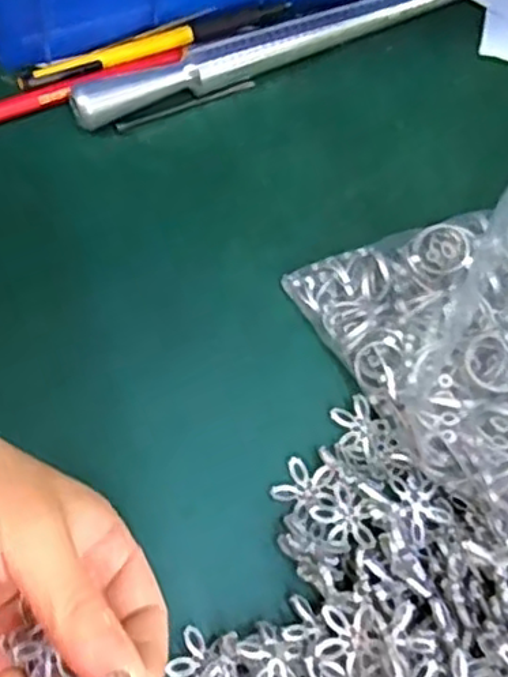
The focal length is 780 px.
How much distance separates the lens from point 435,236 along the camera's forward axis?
0.330 m

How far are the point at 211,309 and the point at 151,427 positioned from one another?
0.059 m

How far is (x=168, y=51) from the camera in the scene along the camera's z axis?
1.222 ft

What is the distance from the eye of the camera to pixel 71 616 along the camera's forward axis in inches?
8.92

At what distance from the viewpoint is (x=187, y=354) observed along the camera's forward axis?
1.127 feet

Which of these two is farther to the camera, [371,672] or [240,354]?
[240,354]

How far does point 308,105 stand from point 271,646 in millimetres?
245

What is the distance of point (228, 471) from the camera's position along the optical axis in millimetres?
328

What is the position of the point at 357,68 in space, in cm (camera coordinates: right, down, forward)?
(5.1, -13.7, 39.6)

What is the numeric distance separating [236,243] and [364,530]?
5.24 inches

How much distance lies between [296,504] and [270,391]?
0.157ft

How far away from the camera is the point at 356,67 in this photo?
396mm

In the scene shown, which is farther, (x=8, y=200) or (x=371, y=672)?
(x=8, y=200)

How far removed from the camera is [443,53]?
41.0cm

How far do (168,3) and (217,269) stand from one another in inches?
5.32

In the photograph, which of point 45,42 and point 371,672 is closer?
point 371,672

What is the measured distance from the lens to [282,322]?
1.145 ft

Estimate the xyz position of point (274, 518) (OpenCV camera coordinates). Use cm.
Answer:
(0.7, 7.1, 32.2)

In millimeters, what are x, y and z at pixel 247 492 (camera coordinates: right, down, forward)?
(-4, 62, 326)

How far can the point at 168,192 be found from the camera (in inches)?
14.17

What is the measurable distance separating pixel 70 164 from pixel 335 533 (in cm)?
20.1
